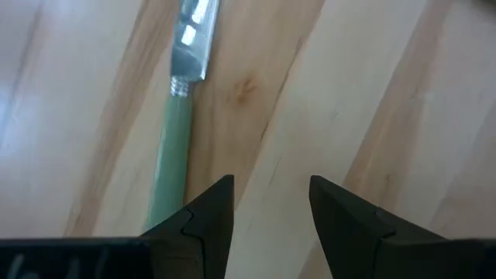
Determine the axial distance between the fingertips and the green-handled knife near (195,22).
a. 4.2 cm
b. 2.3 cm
a
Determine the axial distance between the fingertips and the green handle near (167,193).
1.6 cm
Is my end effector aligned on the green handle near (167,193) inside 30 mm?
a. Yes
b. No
b
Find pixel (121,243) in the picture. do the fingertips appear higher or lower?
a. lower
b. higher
b
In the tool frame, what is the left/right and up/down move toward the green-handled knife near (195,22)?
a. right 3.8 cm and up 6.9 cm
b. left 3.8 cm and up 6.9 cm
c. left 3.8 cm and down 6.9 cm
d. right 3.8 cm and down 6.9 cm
b
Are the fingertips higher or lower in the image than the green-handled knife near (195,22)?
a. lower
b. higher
a
